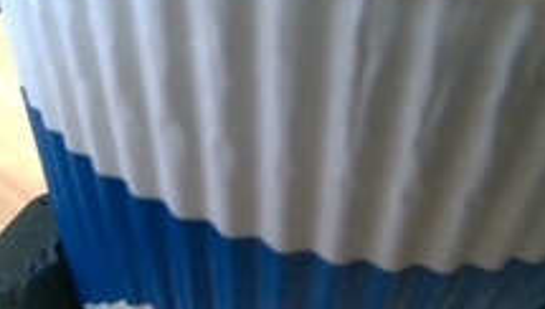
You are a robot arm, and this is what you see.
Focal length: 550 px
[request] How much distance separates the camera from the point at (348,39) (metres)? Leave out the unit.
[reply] 0.038
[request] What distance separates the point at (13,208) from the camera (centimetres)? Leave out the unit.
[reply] 28.4
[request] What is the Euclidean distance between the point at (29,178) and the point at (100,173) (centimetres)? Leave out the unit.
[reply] 28.9
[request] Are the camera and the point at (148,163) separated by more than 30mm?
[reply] Yes
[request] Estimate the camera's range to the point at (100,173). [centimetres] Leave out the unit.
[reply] 5.0
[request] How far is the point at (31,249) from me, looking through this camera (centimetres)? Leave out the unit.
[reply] 7.0
